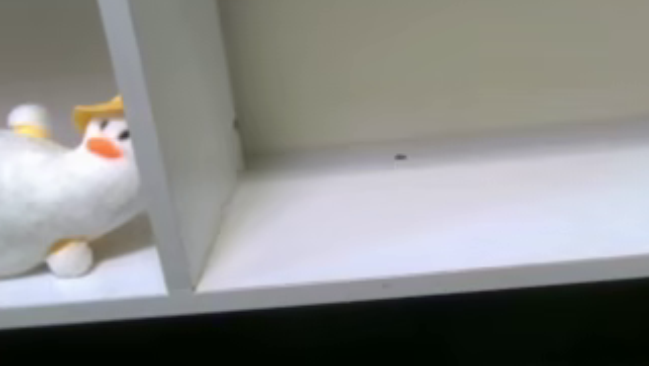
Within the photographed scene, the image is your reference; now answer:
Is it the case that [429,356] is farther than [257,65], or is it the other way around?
[257,65]

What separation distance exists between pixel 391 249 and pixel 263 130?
0.18 m

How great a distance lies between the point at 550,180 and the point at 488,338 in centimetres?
10.1

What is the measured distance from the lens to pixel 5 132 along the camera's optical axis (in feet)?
1.14

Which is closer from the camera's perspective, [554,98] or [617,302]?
[617,302]

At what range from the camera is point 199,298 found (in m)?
0.31

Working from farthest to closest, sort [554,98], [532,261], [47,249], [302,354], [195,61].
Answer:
[554,98], [302,354], [195,61], [47,249], [532,261]

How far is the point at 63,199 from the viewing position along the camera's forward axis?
12.76 inches

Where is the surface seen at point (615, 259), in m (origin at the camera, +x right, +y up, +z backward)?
(0.134, -0.035, -0.297)

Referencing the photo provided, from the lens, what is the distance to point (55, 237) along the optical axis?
0.33 meters

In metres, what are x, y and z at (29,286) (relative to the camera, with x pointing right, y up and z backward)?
(-0.148, -0.052, -0.334)

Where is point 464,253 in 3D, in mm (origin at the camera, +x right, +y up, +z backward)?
(68, -35, -318)

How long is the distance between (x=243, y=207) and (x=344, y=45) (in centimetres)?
13.6

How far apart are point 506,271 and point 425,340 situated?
111 mm

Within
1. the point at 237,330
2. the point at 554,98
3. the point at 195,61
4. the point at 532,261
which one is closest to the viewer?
the point at 532,261

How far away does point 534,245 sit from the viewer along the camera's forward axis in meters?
0.32

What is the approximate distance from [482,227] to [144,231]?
18.3cm

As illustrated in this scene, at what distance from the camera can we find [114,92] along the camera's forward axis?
437 millimetres

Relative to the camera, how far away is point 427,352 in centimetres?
38.4

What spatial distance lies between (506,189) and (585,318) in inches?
3.72

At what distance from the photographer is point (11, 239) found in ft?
1.08

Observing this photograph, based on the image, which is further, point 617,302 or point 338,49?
point 338,49

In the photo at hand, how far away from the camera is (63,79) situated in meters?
0.44
